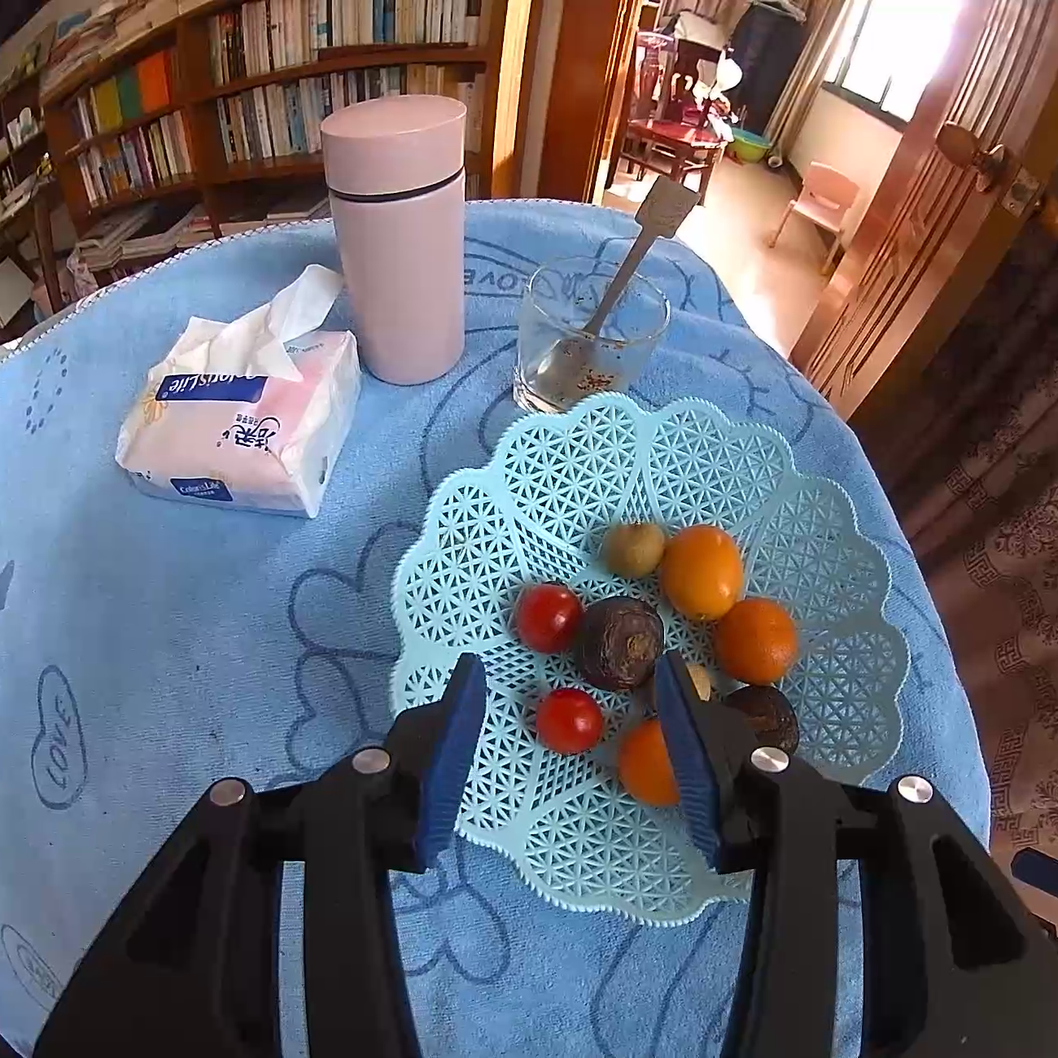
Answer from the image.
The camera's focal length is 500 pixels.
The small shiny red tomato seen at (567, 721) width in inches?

approximately 1.0in

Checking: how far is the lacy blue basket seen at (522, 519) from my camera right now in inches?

approximately 8.6in

